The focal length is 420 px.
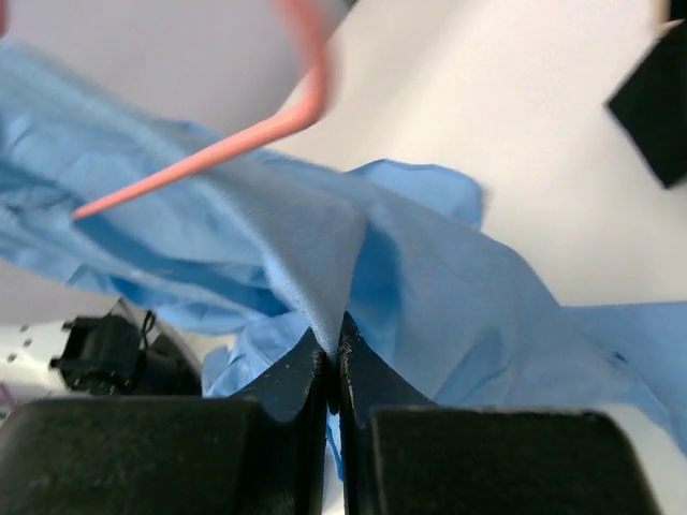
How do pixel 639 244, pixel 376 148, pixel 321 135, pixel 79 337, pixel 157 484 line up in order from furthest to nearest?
pixel 321 135 > pixel 376 148 > pixel 79 337 > pixel 639 244 > pixel 157 484

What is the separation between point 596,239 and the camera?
34.7 cm

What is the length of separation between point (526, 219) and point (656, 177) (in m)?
0.104

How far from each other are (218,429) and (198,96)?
82.5 centimetres

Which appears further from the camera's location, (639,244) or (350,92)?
(350,92)

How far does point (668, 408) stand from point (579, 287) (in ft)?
0.339

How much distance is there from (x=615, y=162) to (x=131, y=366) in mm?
540

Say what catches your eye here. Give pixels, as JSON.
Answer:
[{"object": "shirt", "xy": [311, 247]}]

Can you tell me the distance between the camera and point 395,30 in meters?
0.689

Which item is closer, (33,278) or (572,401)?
(572,401)

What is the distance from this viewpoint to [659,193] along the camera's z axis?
0.336 metres

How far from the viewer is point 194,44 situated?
0.723 meters

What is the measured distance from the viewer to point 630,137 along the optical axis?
36.9 centimetres

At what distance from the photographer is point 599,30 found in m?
0.448

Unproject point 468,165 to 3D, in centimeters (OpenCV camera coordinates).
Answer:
(13.8, -10.5, 46.3)

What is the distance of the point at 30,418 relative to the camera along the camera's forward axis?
0.033 meters

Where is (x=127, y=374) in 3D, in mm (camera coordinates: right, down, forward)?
(-245, 129, 472)

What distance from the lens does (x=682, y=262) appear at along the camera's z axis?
30.4 cm
